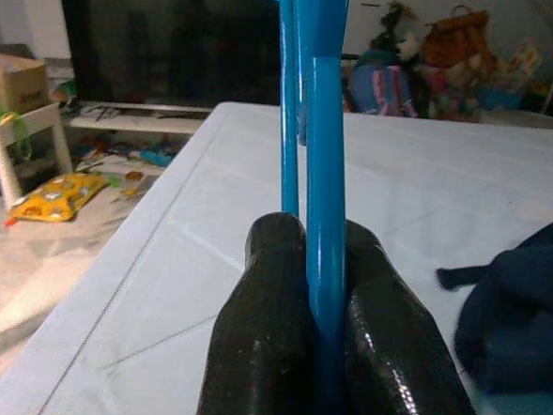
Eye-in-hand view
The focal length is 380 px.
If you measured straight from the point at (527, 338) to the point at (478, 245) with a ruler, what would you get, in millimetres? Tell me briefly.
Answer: About 167 millimetres, straight-line.
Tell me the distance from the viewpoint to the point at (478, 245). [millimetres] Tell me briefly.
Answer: 323 millimetres from the camera.
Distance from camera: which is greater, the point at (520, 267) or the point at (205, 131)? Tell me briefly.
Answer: The point at (205, 131) is the farther one.
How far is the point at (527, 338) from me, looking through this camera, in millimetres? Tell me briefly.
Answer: That's 170 millimetres.
